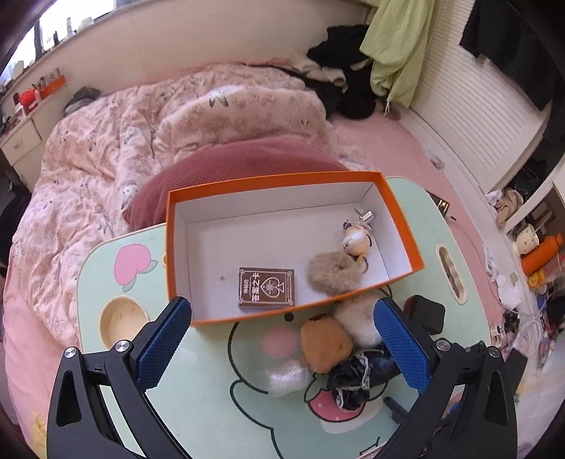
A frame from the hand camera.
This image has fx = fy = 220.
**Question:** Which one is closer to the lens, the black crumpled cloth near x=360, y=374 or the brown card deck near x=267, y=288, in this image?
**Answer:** the black crumpled cloth

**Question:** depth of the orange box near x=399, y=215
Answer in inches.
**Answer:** 8.5 inches

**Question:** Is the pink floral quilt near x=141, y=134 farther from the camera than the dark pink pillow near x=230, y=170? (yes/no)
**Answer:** yes

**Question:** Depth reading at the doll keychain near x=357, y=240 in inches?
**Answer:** 9.3 inches

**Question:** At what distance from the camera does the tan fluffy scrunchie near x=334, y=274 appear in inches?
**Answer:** 8.8 inches

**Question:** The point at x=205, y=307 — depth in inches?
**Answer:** 8.5 inches

